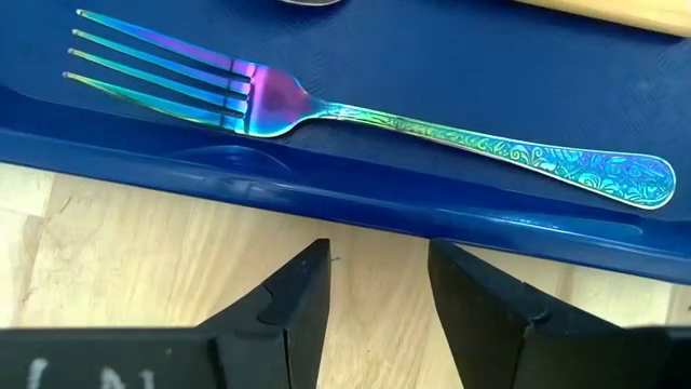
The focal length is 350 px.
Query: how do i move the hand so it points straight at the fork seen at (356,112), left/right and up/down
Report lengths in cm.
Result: 0.7 to the left and 4.2 up
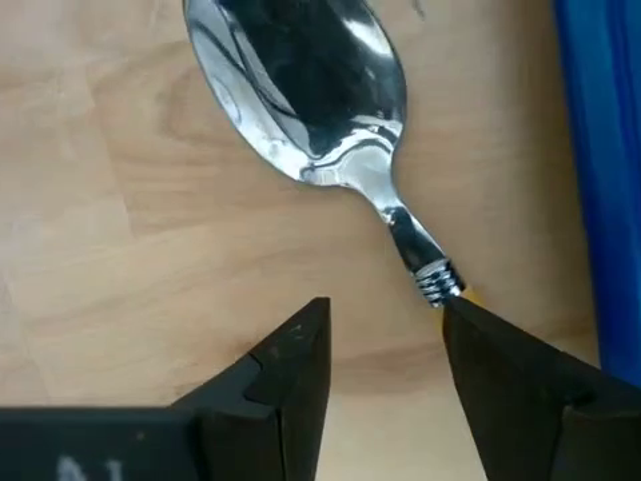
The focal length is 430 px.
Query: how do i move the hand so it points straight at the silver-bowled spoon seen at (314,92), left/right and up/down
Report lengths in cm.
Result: 1.8 to the left and 5.4 up
